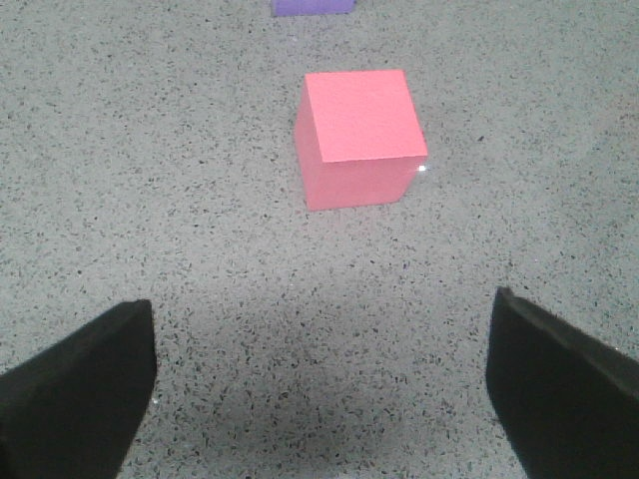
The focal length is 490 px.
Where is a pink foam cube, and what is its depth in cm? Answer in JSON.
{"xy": [360, 144], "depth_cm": 26.1}
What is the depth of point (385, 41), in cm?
37.4
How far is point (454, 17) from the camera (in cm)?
39.7
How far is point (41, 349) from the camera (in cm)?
24.8
